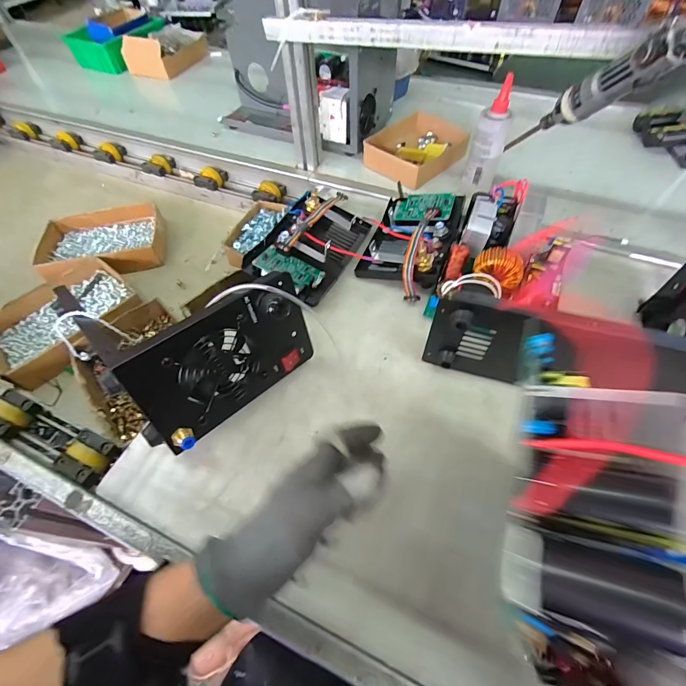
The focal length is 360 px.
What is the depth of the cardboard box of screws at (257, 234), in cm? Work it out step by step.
Edge pixels: (282, 204), (230, 264)
Real span ~ 15.3 cm
Apparent span = sqrt((282 - 230)**2 + (264 - 204)**2) = 79 px
Depth = focal length * real span / apparent span = 360 * 15.3 / 79 = 69.7 cm
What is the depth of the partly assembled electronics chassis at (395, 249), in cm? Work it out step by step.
Edge pixels: (355, 274), (464, 198)
Real span ~ 20.5 cm
Apparent span = sqrt((464 - 355)**2 + (274 - 198)**2) = 133 px
Depth = focal length * real span / apparent span = 360 * 20.5 / 133 = 55.5 cm
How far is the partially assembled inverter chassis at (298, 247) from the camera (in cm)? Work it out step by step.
Edge pixels: (242, 267), (371, 226)
Real span ~ 21.6 cm
Apparent span = sqrt((371 - 242)**2 + (267 - 226)**2) = 135 px
Depth = focal length * real span / apparent span = 360 * 21.6 / 135 = 57.6 cm
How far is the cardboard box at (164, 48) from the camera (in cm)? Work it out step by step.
Edge pixels: (124, 63), (207, 42)
Real span ~ 24.2 cm
Apparent span = sqrt((207 - 124)**2 + (63 - 42)**2) = 86 px
Depth = focal length * real span / apparent span = 360 * 24.2 / 86 = 101.3 cm
